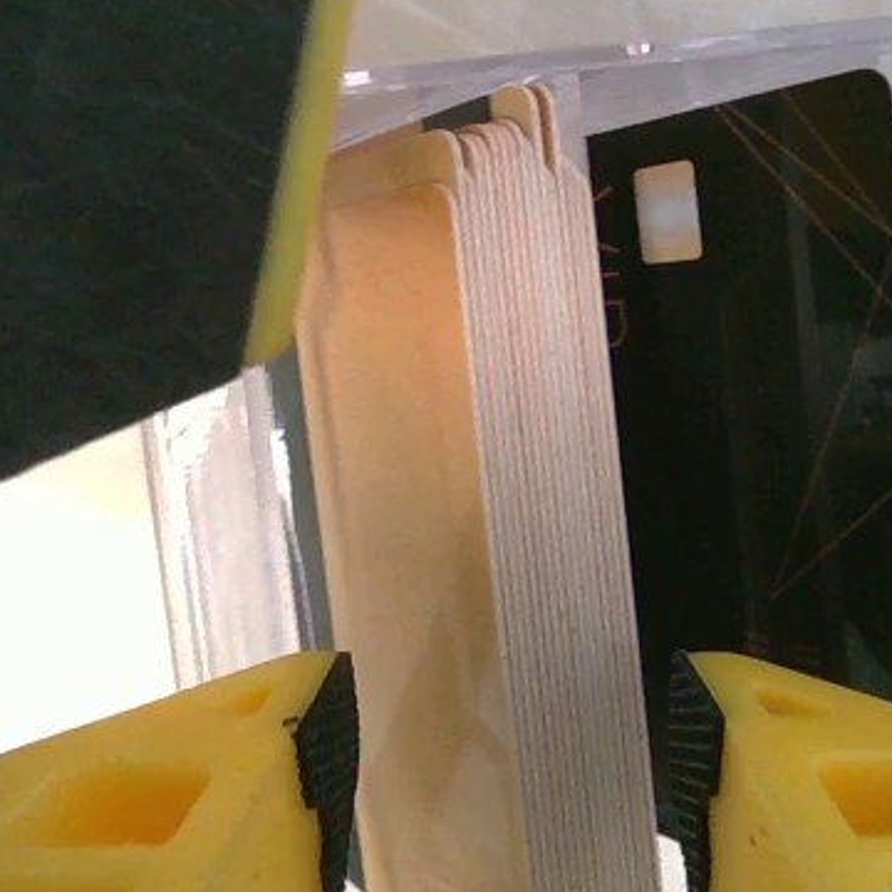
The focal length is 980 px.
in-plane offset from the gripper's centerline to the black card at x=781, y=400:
1.0in to the right, 1.0in up.
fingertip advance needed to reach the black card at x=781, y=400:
0.5in.
